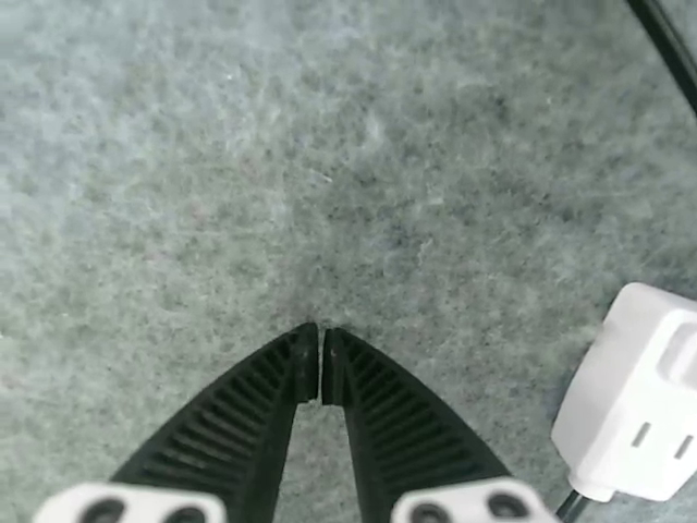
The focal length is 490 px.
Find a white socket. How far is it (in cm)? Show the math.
Pixel: (637, 398)
Endpoints: (624, 288), (624, 493)
Span in the image = 493 − 288 = 205 px
Real span ≈ 5.0 cm
Depth = focal length × real span / span in the image = 490 × 5.0 / 205 = 12.0 cm
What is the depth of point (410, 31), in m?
0.107
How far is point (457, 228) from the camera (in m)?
0.120
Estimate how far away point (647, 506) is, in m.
0.148
